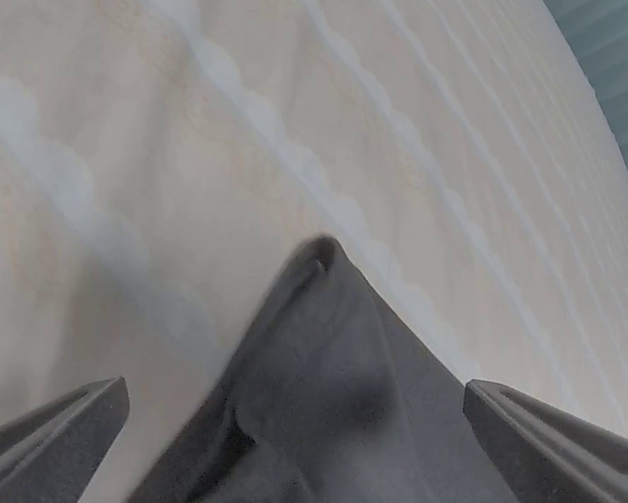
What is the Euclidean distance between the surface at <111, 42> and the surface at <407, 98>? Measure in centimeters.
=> 16.9 centimeters or so.
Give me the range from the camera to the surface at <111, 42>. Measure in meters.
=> Roughly 0.106 meters from the viewpoint.
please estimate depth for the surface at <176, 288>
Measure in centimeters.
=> Roughly 11.0 centimeters.
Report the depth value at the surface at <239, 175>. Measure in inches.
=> Looks like 5.2 inches.
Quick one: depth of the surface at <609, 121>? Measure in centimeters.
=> The camera is 117.2 centimeters from the surface at <609, 121>.
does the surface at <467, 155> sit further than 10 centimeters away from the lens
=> Yes
